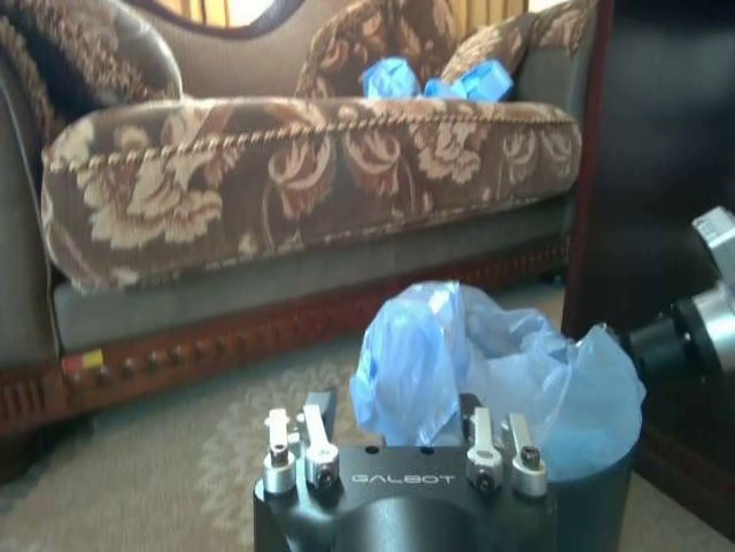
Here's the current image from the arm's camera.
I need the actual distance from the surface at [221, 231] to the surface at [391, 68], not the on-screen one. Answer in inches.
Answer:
Best guess: 33.7 in.
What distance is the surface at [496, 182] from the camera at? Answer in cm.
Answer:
Around 94.5 cm.
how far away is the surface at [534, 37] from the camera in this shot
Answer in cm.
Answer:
Estimated at 125.4 cm.
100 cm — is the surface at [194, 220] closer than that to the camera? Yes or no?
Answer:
yes
